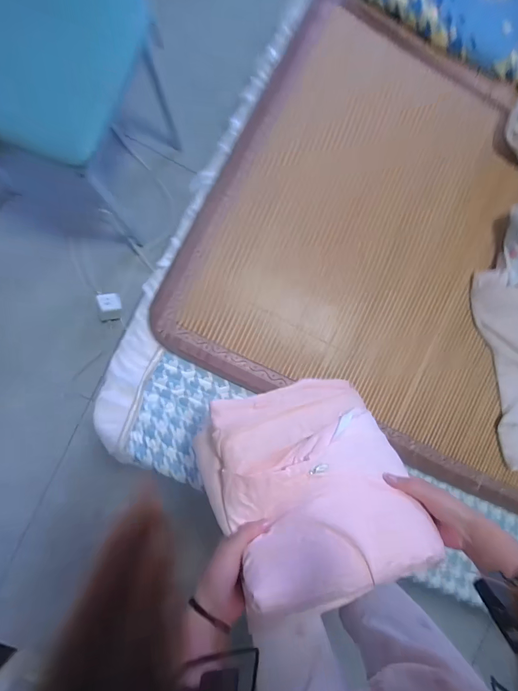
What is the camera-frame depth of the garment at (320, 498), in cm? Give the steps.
Edges: (276, 389), (355, 600)
Real size across the view: about 29.7 cm
Size in pixels = sqrt((355 - 276)^2 + (600 - 389)^2) = 225 px
Focal length: about 350 px
Distance = focal length * real size / size in pixels = 350 * 29.7 / 225 = 46.2 cm
